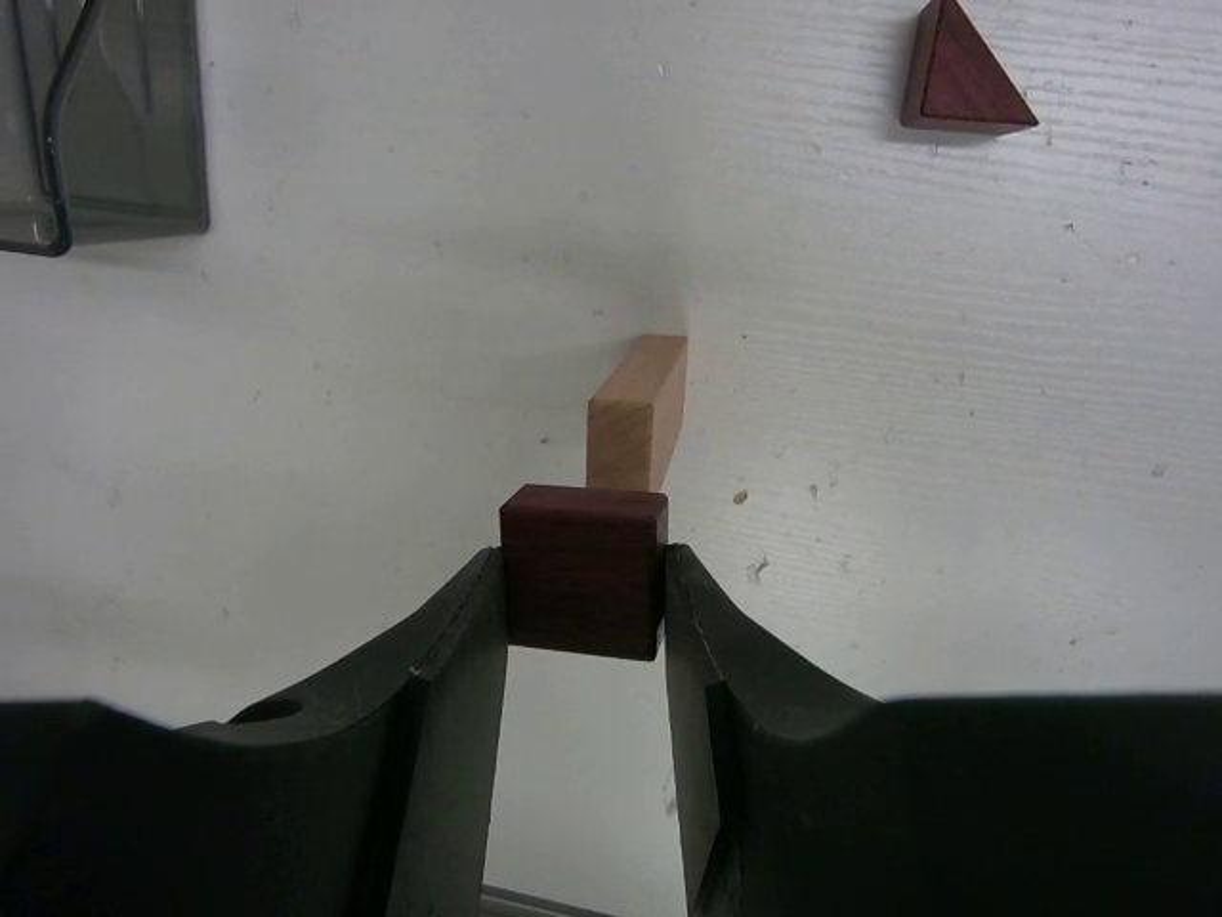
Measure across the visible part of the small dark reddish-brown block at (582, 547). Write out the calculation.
True size ~ 3.1 cm
Edges: (575, 651), (586, 489)
Size in the image = sqrt((586 - 575)**2 + (651 - 489)**2) = 162 px
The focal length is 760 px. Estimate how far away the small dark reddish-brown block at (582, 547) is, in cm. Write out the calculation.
Distance = focal length * true size / size in the image = 760 * 3.1 / 162 = 14.5 cm
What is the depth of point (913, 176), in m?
0.218
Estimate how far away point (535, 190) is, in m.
0.238
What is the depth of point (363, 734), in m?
0.065
